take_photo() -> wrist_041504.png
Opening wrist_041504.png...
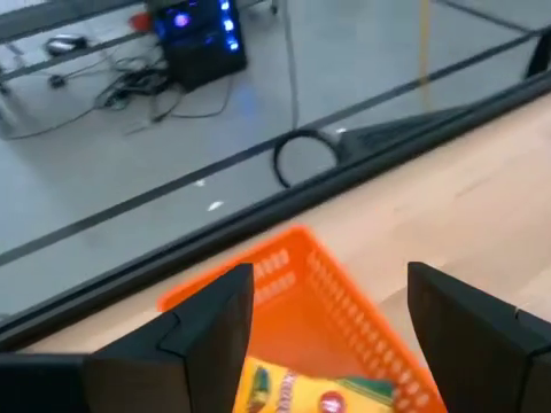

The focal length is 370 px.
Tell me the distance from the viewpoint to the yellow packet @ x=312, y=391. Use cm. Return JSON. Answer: {"value_cm": 21.6}
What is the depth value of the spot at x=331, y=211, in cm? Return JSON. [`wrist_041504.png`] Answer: {"value_cm": 34.6}
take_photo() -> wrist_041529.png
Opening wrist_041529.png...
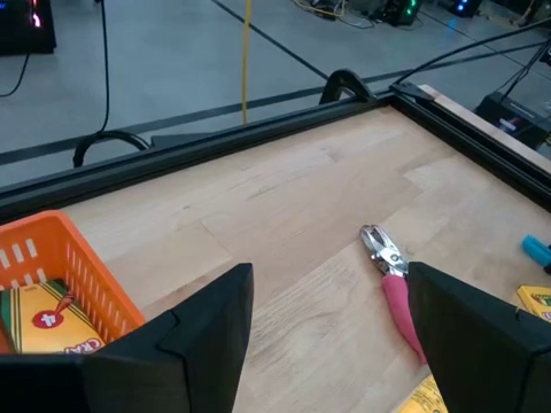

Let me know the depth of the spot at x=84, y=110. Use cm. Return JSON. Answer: {"value_cm": 180.6}
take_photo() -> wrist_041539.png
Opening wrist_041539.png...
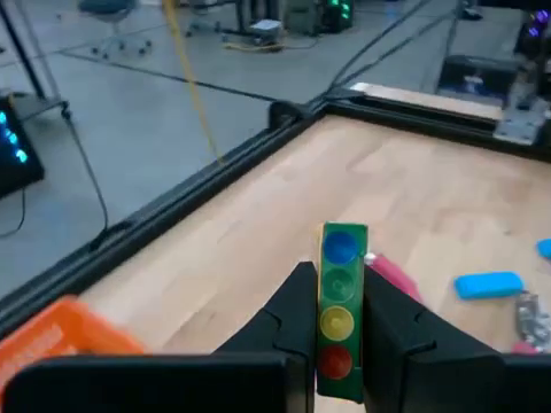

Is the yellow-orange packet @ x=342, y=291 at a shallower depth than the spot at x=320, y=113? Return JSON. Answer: {"value": true}
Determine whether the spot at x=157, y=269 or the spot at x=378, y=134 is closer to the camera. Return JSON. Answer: {"value": "spot at x=157, y=269"}
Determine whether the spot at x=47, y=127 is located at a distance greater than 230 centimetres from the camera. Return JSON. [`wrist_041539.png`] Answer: {"value": true}
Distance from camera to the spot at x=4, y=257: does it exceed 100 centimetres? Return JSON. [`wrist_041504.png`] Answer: {"value": true}
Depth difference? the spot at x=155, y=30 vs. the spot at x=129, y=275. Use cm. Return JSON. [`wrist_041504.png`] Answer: {"value_cm": 182.4}
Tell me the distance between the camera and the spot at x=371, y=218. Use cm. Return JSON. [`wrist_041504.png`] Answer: {"value_cm": 33.3}
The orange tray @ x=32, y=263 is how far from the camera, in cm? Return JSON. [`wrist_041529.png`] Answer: {"value_cm": 23.0}
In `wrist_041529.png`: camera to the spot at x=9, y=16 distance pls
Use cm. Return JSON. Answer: {"value_cm": 190.2}
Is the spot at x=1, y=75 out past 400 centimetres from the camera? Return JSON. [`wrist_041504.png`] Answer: {"value": false}
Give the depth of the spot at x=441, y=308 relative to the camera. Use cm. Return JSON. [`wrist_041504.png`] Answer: {"value_cm": 8.3}
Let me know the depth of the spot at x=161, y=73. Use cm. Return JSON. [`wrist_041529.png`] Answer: {"value_cm": 224.3}
